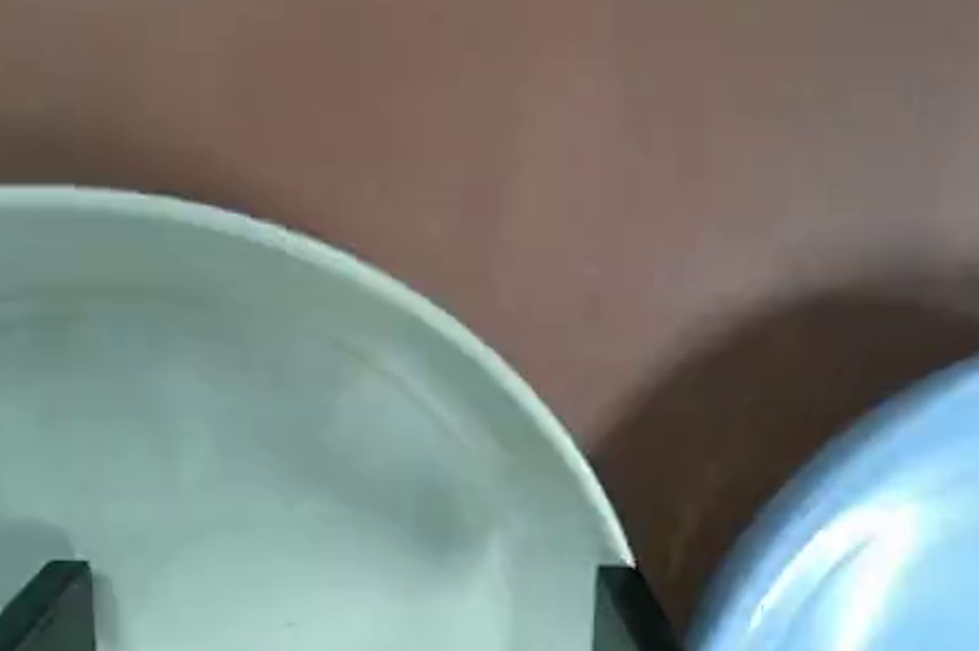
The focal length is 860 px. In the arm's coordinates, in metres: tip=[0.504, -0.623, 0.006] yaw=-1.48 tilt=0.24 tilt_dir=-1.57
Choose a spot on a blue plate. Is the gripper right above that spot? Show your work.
Blue plate: at (916, 575)
Spot straight below the gripper: (350, 576)
Gap right in the image ≈ 0.120 m
Gap up in the image ≈ -0.011 m
Image right, in the arm's axes = (cos(yaw), sin(yaw)) = (cos(-1.48), sin(-1.48)) = (0.091, -0.996)
Image up, in the arm's axes = (-sin(yaw), cos(yaw)) = (0.996, 0.091)
Move = gap right × image right + gap up × image up = 0.120 × (0.091, -0.996) + (-0.011) × (0.996, 0.091) = (0.000, -0.121) m
Target = tip + move = (0.504, -0.623) + (0.000, -0.121) = (0.504, -0.744) m
Distance to move = √(0.000² + (-0.121)²) = 0.121 m
Lined up (within 0.02 m)? 0.121 ≥ 0.02, so no
